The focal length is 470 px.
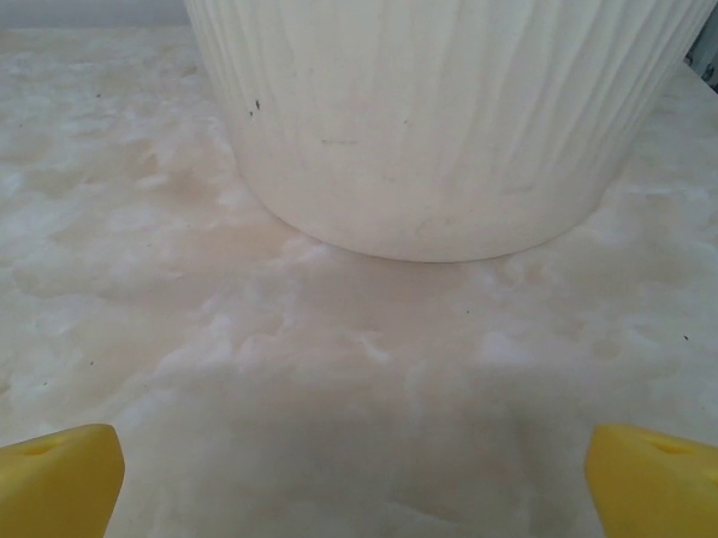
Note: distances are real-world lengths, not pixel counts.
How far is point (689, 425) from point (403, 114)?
0.147 m

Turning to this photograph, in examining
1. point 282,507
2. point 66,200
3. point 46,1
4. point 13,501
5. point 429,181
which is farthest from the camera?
point 46,1

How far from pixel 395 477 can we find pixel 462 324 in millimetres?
68

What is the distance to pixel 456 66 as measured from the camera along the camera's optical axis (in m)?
0.128

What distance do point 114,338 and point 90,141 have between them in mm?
158

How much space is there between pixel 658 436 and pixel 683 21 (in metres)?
0.117

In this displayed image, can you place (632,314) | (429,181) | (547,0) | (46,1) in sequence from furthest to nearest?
(46,1)
(632,314)
(429,181)
(547,0)

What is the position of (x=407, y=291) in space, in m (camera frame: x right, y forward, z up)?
(0.021, 0.207, -0.010)

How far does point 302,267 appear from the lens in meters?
0.217

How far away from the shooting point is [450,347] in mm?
189

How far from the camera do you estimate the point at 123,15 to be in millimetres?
409

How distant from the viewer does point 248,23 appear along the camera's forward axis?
13.8 centimetres

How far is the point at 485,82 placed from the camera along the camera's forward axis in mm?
131

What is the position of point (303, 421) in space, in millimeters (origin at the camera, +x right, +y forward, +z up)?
(-20, 168, -54)

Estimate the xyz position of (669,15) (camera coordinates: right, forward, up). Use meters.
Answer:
(0.084, 0.127, 0.068)

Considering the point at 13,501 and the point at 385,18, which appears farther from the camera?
the point at 385,18

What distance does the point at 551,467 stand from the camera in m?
0.157

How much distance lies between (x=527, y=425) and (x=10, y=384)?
0.635ft

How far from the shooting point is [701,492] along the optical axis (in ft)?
0.216

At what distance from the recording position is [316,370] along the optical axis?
0.182 metres

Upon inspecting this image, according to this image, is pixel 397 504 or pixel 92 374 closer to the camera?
pixel 397 504

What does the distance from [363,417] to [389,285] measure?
61 millimetres
